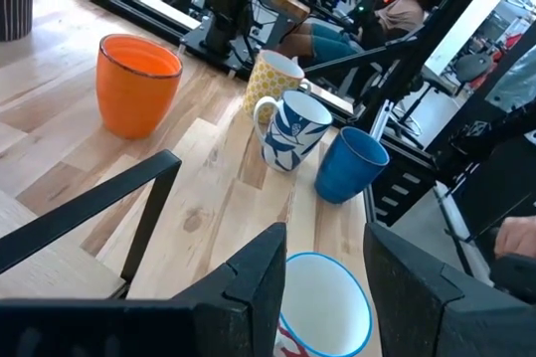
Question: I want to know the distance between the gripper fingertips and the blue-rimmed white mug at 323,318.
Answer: 5.9 inches

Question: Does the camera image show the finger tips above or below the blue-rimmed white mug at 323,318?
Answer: above

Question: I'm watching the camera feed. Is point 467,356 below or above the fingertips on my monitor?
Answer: below

